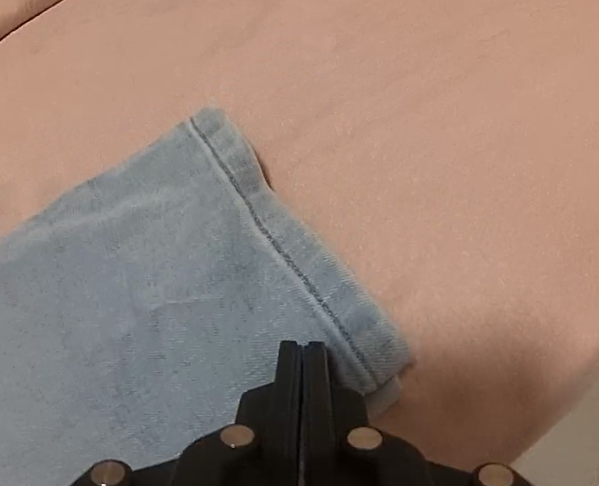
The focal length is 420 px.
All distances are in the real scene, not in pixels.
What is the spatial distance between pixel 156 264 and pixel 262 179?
53mm

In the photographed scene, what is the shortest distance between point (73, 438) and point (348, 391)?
10.5 centimetres

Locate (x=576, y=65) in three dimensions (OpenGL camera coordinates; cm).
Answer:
(16.0, 10.5, -18.8)

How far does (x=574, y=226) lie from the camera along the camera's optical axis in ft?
0.452

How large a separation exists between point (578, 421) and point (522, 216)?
8.0 cm

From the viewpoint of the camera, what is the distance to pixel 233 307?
0.140m

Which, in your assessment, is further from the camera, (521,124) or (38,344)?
(521,124)

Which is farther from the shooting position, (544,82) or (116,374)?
(544,82)

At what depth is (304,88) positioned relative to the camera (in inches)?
8.03

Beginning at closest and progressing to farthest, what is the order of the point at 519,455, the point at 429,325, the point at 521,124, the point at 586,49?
the point at 519,455 → the point at 429,325 → the point at 521,124 → the point at 586,49

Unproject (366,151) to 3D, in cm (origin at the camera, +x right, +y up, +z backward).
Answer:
(2.8, 3.9, -17.4)

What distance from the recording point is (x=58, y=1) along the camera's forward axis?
443 millimetres

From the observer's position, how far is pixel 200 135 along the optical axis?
180 millimetres

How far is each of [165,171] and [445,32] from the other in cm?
17.7

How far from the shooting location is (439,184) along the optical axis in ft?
0.520

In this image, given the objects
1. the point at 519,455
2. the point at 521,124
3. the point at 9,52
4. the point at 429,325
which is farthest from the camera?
the point at 9,52

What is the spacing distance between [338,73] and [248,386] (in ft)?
0.527

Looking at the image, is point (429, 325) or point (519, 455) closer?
point (519, 455)

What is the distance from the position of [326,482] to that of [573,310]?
10.8 centimetres

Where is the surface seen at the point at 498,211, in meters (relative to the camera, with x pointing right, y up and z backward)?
(0.076, 0.013, -0.148)

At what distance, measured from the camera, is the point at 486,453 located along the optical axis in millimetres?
104

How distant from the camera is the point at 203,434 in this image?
0.119 meters

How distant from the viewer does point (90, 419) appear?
4.98 inches
